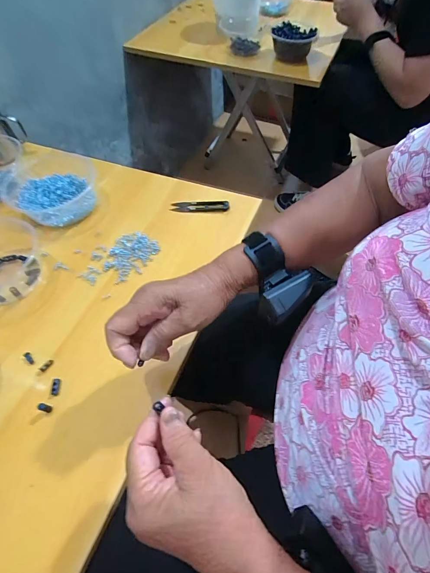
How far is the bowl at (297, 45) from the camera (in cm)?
82.7
